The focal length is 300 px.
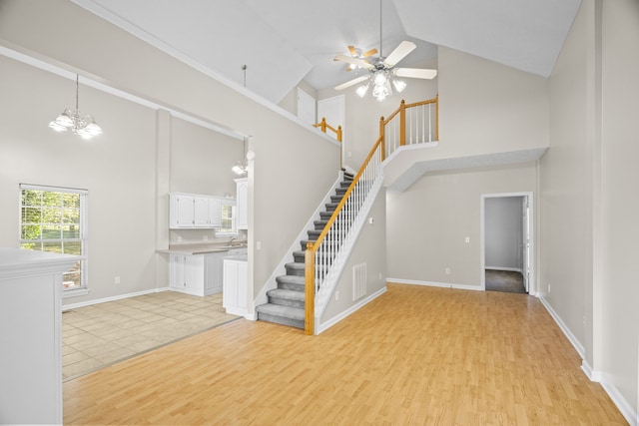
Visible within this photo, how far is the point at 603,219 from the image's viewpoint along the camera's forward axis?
2771 mm

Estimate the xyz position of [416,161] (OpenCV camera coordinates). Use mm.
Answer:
(2002, -1068, 6156)

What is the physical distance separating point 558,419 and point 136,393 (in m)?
3.43

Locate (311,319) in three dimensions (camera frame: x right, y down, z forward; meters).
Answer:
(-0.11, 1.41, 3.96)

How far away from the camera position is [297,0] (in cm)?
524

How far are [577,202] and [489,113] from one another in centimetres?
262

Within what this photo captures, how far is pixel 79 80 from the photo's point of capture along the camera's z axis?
17.3 ft

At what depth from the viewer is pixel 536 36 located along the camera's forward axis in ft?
13.3

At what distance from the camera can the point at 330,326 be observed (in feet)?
14.0

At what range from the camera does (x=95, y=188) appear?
5.54 meters

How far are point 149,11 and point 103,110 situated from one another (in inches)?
87.9

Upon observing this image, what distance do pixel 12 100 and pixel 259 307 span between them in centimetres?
486

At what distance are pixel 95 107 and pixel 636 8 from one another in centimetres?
730

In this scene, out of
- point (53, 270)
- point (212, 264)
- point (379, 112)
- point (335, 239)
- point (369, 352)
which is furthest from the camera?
point (379, 112)

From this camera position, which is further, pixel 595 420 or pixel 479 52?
pixel 479 52

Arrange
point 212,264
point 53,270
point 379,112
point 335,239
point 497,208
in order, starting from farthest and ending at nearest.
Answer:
point 497,208 → point 379,112 → point 212,264 → point 335,239 → point 53,270

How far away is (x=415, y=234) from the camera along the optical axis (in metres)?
7.22

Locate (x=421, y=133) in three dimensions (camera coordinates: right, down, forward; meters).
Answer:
(2.51, -1.96, 7.33)

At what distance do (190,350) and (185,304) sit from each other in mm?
2168

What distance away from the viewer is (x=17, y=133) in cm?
455

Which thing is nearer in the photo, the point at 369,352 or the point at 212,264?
the point at 369,352

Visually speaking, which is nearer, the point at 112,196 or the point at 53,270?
the point at 53,270

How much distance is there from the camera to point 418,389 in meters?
2.68
